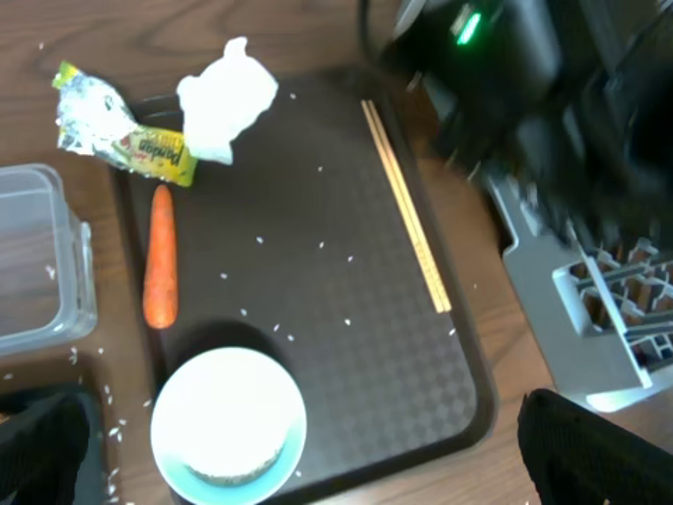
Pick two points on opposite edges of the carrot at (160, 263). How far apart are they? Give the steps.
Real size ~ 13.7 cm
Edge pixels: (160, 184), (160, 328)
Size in pixels = 328 - 184 = 144 px
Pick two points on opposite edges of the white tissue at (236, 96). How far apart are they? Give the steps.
Real size ~ 10.8 cm
Edge pixels: (185, 138), (267, 71)
Size in pixels = sqrt((267 - 185)**2 + (138 - 71)**2) = 106 px
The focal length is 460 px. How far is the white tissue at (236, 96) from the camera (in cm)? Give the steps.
Depth = focal length * real size / size in pixels = 460 * 10.8 / 106 = 46.9 cm
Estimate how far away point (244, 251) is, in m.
0.440
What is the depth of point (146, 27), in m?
0.497
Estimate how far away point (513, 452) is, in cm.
42.3
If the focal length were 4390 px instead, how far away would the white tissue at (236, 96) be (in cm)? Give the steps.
Depth = focal length * real size / size in pixels = 4390 * 10.8 / 106 = 447.3 cm
